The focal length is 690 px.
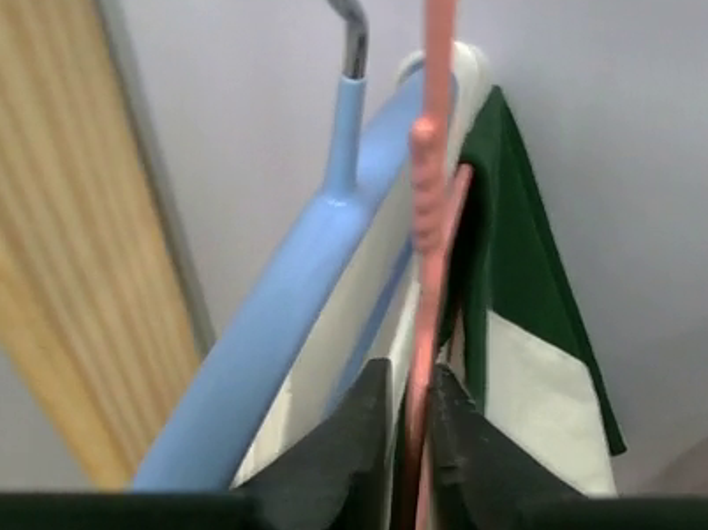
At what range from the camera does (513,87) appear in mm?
315

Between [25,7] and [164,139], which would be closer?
[25,7]

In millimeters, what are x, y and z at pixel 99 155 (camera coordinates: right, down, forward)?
(-54, -23, 153)

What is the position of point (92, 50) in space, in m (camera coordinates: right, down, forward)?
(-0.052, -0.043, 0.144)

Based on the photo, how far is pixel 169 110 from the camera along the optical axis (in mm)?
404

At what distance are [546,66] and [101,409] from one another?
0.23 metres

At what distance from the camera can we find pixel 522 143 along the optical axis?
32.4 centimetres

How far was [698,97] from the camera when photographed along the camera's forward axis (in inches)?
11.27

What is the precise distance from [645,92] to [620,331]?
0.537 ft

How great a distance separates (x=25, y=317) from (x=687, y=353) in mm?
368

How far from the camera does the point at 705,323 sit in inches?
14.72

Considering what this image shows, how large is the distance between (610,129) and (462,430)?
0.826 ft

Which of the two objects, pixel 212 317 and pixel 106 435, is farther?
pixel 212 317

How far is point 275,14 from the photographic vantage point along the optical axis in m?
0.34

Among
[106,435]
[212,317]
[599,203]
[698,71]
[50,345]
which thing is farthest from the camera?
[212,317]

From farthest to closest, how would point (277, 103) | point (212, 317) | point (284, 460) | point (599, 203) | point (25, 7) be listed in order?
point (212, 317)
point (277, 103)
point (599, 203)
point (25, 7)
point (284, 460)

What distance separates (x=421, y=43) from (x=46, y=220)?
0.698 feet

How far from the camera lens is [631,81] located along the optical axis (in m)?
0.29

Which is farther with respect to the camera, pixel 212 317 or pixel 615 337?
pixel 212 317

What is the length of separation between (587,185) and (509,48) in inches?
3.22

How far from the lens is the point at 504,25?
29.7 centimetres

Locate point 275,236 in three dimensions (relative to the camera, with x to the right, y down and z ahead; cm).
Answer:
(-5.0, -1.8, 45.3)

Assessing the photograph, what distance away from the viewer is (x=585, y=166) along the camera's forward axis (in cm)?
33.0
